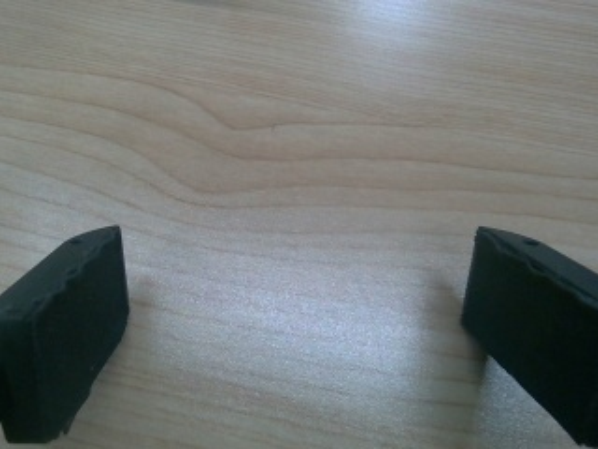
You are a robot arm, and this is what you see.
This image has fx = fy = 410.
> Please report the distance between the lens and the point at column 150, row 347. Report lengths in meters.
Close to 0.094 meters.
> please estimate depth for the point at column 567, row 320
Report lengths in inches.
It's about 2.6 inches away.
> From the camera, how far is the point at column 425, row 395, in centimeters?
Depth: 9.4 centimeters.
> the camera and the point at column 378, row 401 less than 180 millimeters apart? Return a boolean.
True
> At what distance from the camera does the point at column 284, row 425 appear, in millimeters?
Somewhere near 89 millimeters.
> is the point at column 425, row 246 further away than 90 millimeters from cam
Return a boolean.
True
